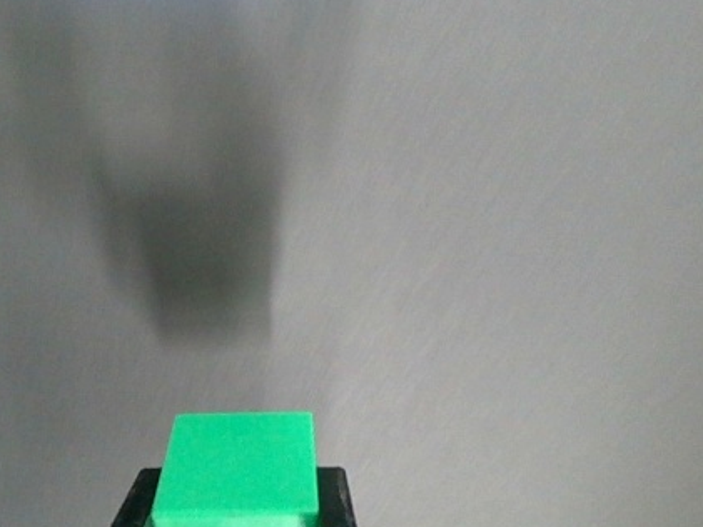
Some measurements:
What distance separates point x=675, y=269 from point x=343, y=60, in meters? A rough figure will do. 0.12 m
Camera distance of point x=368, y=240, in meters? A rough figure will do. 0.19 m
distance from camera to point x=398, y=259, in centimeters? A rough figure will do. 20 cm
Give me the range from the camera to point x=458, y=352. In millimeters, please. 214 mm
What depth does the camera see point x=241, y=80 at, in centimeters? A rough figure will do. 17 cm
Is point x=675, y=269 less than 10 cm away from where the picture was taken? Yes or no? No
